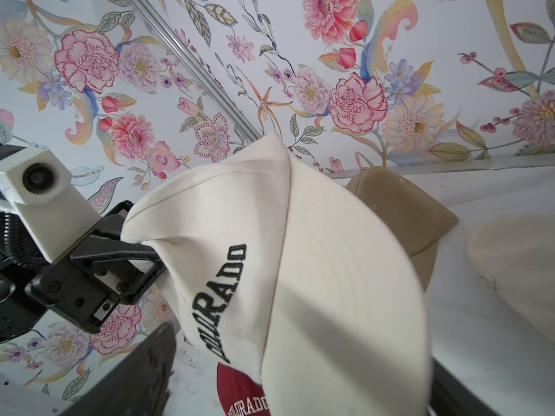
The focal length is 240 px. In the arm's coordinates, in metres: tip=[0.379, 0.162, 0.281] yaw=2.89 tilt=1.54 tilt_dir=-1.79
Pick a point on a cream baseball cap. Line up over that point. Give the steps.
Cream baseball cap: at (251, 209)
Going straight down, the gripper lands: below the picture
Offset right in the picture ≈ 0.005 m
Offset up in the picture ≈ 0.050 m
Picture right, in the arm's axes = (cos(yaw), sin(yaw)) = (cos(2.89), sin(2.89)) = (-0.969, 0.249)
Picture up, in the arm's axes = (-sin(yaw), cos(yaw)) = (-0.249, -0.969)
Move = offset right × picture right + offset up × picture up = 0.005 × (-0.969, 0.249) + 0.050 × (-0.249, -0.969) = (-0.017, -0.047) m
Target = tip + move = (0.379, 0.162) + (-0.017, -0.047) = (0.362, 0.115) m
Length of the move = √((-0.017)² + (-0.047)²) = 0.050 m
Lined up already (within 0.02 m)? 0.050 ≥ 0.02, so no
